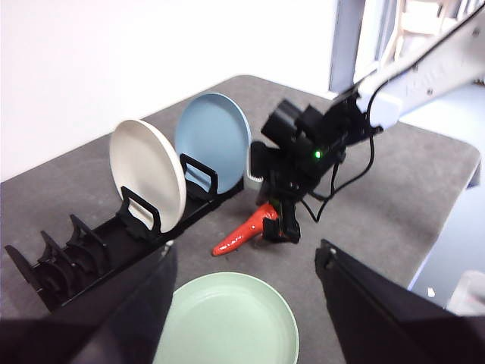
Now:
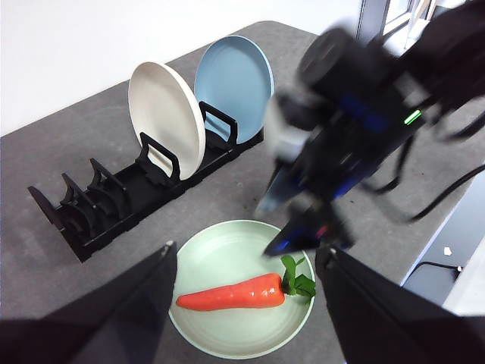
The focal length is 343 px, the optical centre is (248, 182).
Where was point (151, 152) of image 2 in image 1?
[131, 206]
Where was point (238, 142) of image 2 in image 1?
[218, 192]
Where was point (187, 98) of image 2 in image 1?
[167, 153]
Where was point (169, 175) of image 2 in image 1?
[150, 228]
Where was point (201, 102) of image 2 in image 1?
[181, 155]
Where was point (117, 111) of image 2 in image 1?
[98, 165]
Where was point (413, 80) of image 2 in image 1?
moved
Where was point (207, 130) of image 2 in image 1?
[188, 181]
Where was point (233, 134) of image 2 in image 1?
[213, 185]
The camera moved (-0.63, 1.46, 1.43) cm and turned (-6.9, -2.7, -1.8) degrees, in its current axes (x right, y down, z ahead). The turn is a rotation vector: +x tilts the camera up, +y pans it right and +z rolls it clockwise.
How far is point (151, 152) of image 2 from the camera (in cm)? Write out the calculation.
Match in image 1: (131, 206)
Lens distortion: small
Corrected for the turn = (131, 206) rotated by (6.9, 2.7, 1.8) degrees = (149, 161)
Parallax in y = 161 - 152 = 9 px, too small to triangulate
Depth by eye ≈ 64.6 cm
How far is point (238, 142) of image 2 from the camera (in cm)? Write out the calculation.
Match in image 1: (218, 192)
Lens distortion: small
Corrected for the turn = (218, 192) rotated by (6.9, 2.7, 1.8) degrees = (235, 150)
Parallax in y = 150 - 142 = 8 px, too small to triangulate
Depth by eye ≈ 66.0 cm
